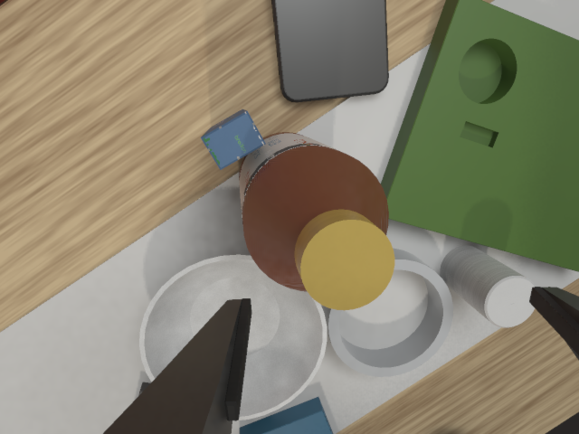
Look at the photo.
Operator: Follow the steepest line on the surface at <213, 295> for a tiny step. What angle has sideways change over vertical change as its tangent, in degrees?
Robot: 90°
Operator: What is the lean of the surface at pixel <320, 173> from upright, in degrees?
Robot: 30°
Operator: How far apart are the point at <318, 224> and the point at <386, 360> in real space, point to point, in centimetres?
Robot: 22 centimeters
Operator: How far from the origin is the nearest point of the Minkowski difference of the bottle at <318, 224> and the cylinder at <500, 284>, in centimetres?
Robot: 10 centimeters
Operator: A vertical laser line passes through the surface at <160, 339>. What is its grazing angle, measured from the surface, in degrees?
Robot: 34°
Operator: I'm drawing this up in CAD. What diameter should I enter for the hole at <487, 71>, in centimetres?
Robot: 4 centimeters
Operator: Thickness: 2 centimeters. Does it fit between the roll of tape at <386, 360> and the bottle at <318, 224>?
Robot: yep
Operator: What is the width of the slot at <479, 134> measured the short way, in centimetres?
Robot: 1 centimeter
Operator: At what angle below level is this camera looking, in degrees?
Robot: 73°
